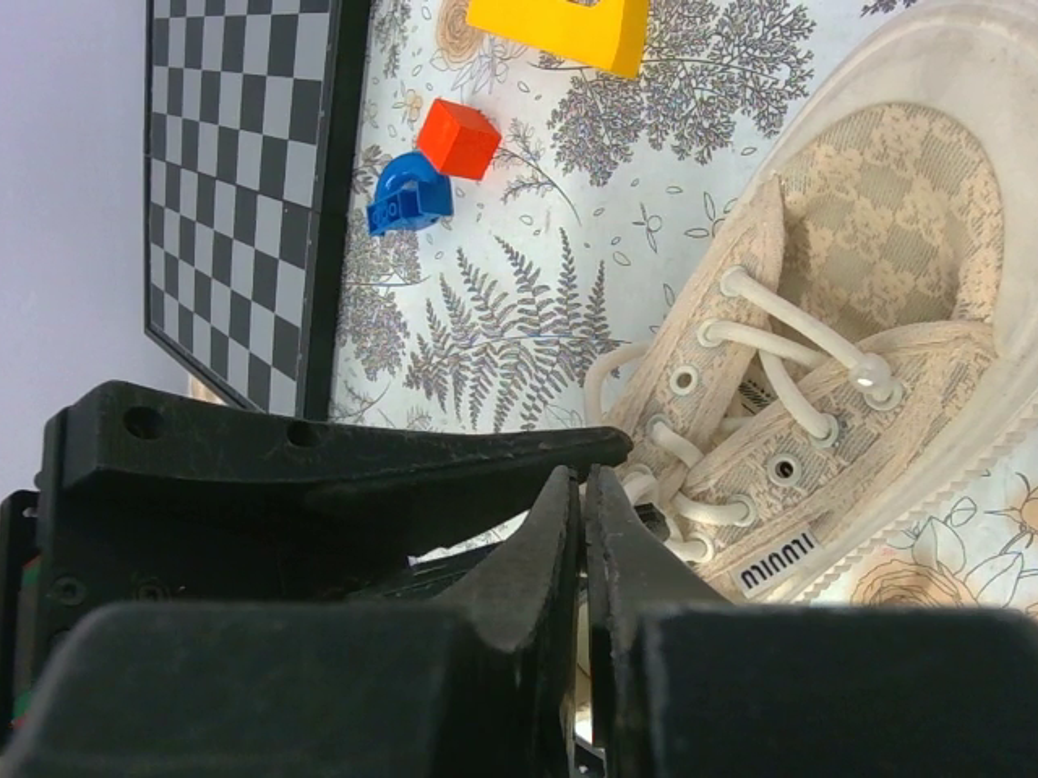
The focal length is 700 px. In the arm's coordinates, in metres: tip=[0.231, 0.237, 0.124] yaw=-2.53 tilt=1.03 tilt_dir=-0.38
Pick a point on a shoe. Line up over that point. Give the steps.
Shoe: at (899, 303)
Spot straight below the gripper: (721, 452)
Gap right in the image ≈ 0.034 m
Gap up in the image ≈ 0.040 m
Image right, in the arm's axes = (cos(yaw), sin(yaw)) = (cos(-2.53), sin(-2.53)) = (-0.819, -0.574)
Image up, in the arm's axes = (-sin(yaw), cos(yaw)) = (0.574, -0.819)
Move = gap right * image right + gap up * image up = 0.034 * (-0.819, -0.574) + 0.040 * (0.574, -0.819) = (-0.005, -0.052) m
Goal = tip + move = (0.231, 0.237) + (-0.005, -0.052) = (0.226, 0.185) m
Length of the move = sqrt((-0.005)^2 + (-0.052)^2) = 0.052 m
Lined up to begin with (within 0.02 m)? 0.052 >= 0.02, so no
